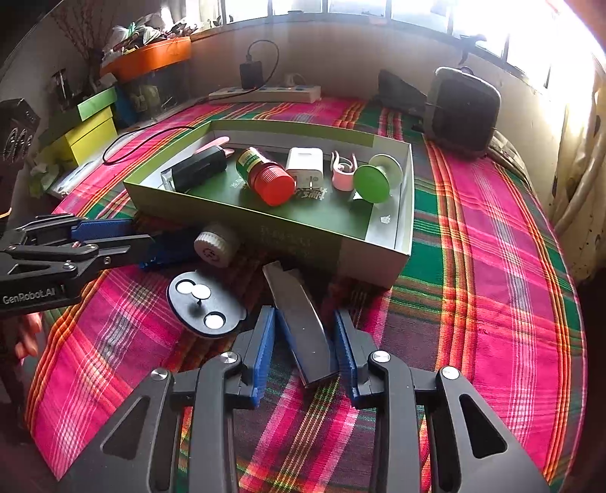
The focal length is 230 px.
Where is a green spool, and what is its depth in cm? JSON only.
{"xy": [373, 182], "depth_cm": 17.1}
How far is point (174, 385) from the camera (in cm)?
6.4
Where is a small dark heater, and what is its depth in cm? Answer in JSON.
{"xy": [460, 110], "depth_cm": 23.1}
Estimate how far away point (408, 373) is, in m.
0.07
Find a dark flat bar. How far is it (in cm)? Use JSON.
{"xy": [303, 322], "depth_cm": 11.5}
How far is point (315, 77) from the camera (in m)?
0.43
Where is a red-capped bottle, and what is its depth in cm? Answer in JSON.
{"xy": [265, 175], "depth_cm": 16.6}
